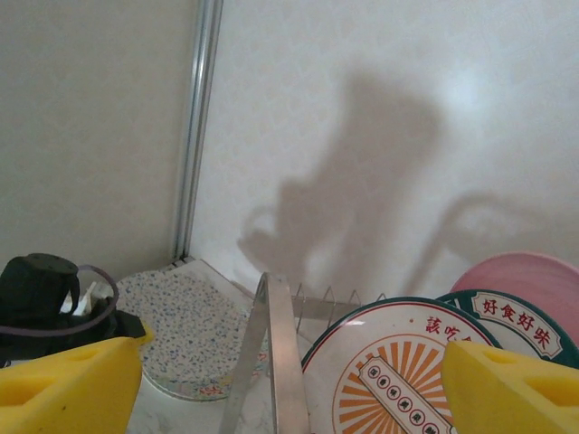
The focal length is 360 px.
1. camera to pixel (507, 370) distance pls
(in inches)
2.8 in
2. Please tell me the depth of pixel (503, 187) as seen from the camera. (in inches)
18.9 in
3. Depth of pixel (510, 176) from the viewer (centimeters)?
47.0 cm
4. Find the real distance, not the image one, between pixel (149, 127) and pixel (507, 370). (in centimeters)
77.7 cm
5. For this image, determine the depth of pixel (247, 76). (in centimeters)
69.8 cm
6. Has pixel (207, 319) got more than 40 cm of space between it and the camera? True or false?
true
